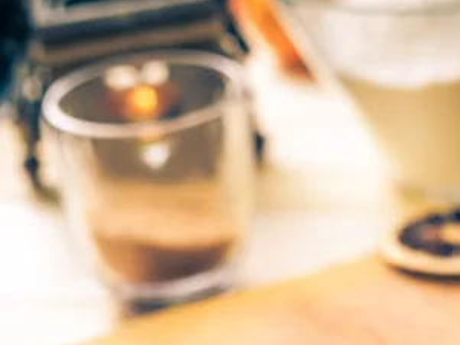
**Could you tell me whether the glass tumbler would fit into a gap 3.9 cm wide? (Y/N)**
N

**Range to the glass tumbler in cm? Round it. Reply in plain English.**
The glass tumbler sits about 78 cm away.

